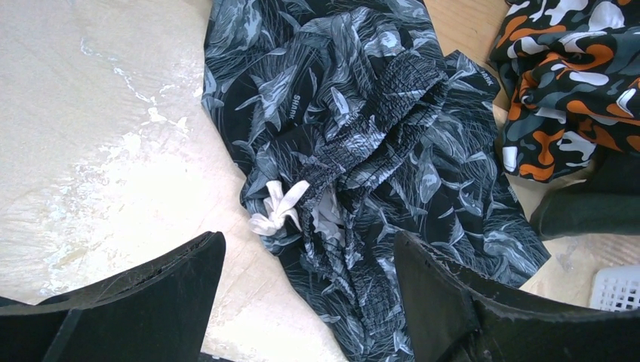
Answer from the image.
Q1. Am I right that pixel (x=178, y=288) is closer to the camera than pixel (x=153, y=92), or not? Yes or no?
A1. Yes

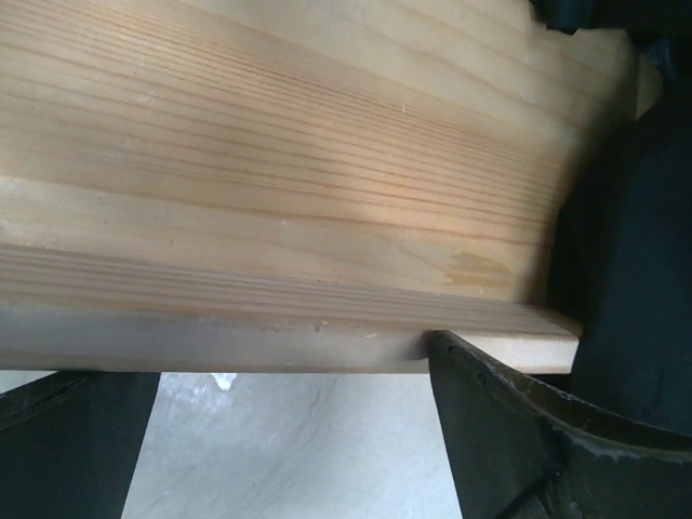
Q2. Am I right that pixel (x=93, y=401) is closer to the camera than pixel (x=411, y=244), or not? Yes or no?
A2. Yes

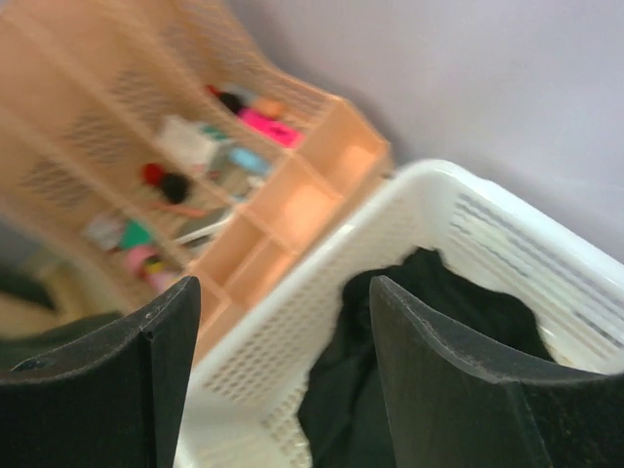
Q3. Am I right that pixel (x=549, y=72) is closer to the camera than pixel (x=222, y=351), or not? Yes or no?
A3. Yes

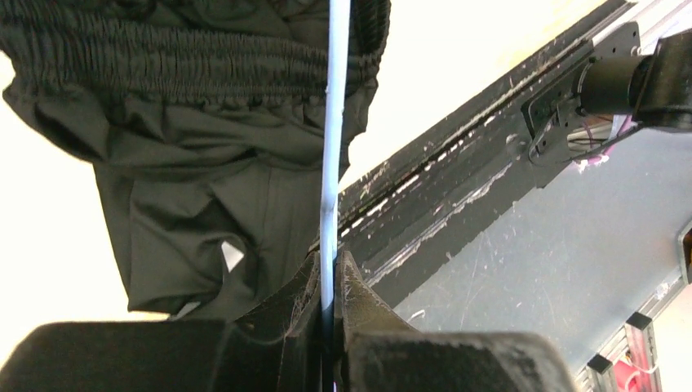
Q4. Am I right that pixel (x=613, y=248) is closer to the camera than pixel (x=441, y=60), or not? Yes or no?
A4. No

